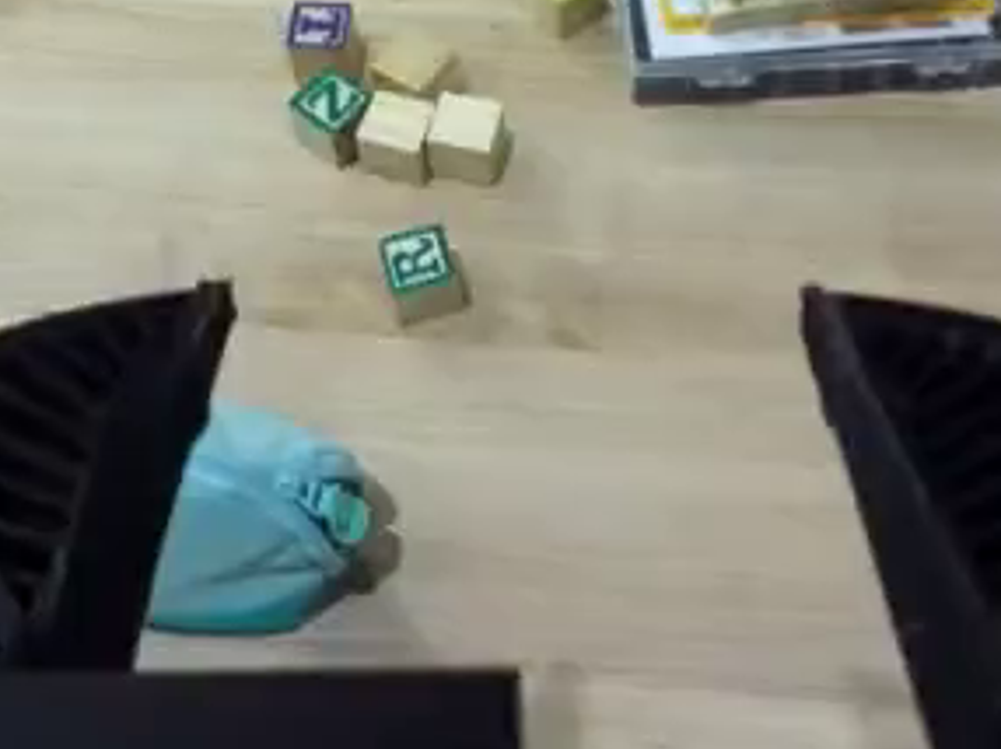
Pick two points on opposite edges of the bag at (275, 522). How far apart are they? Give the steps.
Actual size ≈ 8.1 cm
Edges: (244, 632), (303, 427)
Size in pixels = √((303 - 244)² + (632 - 427)²) = 213 px
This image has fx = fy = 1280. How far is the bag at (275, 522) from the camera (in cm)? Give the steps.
Distance from the camera = focal length · actual size / size in pixels = 1280 · 8.1 / 213 = 48.7 cm
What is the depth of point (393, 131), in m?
0.586
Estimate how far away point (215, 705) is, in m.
0.099
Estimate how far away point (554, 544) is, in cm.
51.5
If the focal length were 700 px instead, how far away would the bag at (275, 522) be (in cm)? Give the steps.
Distance from the camera = focal length · actual size / size in pixels = 700 · 8.1 / 213 = 26.6 cm
